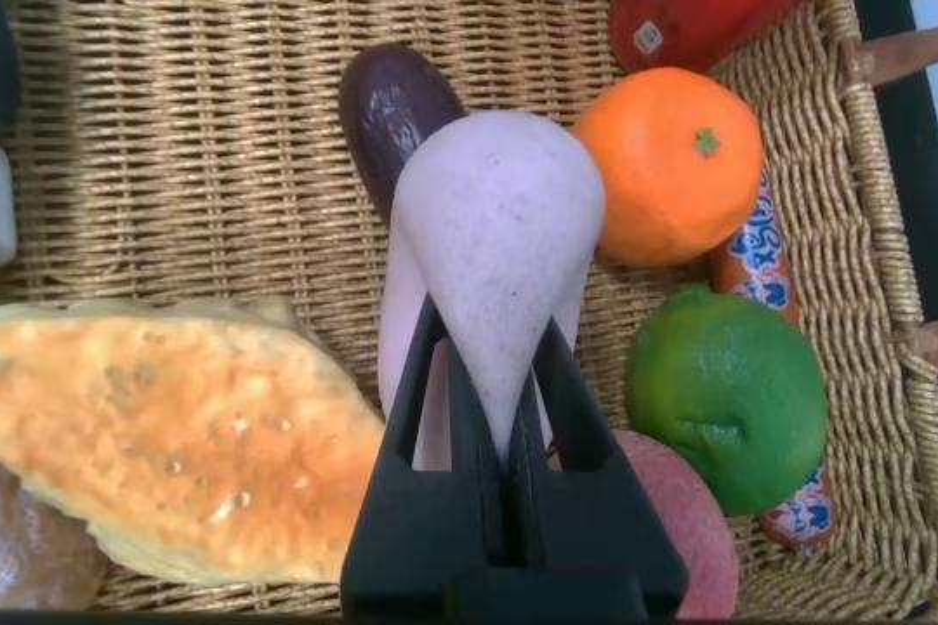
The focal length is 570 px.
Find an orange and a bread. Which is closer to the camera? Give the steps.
Orange: pixel (667, 129), depth ≈ 19.5 cm
Bread: pixel (176, 417), depth ≈ 14.4 cm
Compare the depths: 14.4 < 19.5
Answer: bread
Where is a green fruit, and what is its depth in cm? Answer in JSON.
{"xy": [725, 379], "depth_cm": 18.6}
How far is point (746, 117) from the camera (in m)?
0.20
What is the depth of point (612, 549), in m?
0.07
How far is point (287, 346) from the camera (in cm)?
15.7
